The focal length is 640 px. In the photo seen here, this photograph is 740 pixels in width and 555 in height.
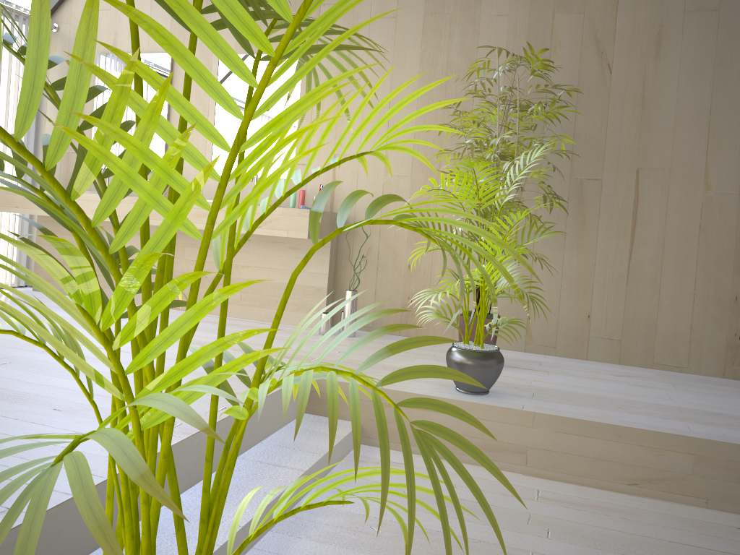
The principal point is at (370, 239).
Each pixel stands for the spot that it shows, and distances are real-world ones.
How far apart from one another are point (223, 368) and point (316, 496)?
0.91ft

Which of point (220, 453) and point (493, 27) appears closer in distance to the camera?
point (220, 453)

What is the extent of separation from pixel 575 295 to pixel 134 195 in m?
3.22

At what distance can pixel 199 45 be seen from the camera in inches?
183

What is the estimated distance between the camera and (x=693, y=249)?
12.1ft

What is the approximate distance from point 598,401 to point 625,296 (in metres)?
1.10

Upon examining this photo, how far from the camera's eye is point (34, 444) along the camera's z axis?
532 mm

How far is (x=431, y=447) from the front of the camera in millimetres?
584

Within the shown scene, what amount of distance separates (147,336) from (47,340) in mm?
110

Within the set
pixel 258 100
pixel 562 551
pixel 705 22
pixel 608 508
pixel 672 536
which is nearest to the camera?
pixel 258 100

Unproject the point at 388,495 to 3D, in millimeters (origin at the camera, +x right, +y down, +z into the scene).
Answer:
(67, 934, 2331)

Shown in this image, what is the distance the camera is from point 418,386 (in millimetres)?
2887

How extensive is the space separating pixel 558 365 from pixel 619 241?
83 centimetres

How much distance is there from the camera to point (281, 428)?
8.84ft

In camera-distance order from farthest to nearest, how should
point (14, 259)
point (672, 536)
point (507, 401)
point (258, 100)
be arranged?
point (14, 259), point (507, 401), point (672, 536), point (258, 100)

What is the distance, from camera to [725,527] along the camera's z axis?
7.48 feet

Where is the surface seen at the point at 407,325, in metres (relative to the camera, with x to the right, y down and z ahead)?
(0.04, 0.09, 0.69)

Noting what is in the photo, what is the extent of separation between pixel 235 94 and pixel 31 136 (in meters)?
1.67

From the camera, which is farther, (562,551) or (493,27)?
(493,27)

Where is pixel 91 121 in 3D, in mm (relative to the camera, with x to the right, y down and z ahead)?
(-222, -94, 510)

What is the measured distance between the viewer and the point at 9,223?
4.73 metres

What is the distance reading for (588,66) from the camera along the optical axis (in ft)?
12.6

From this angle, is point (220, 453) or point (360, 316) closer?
point (220, 453)
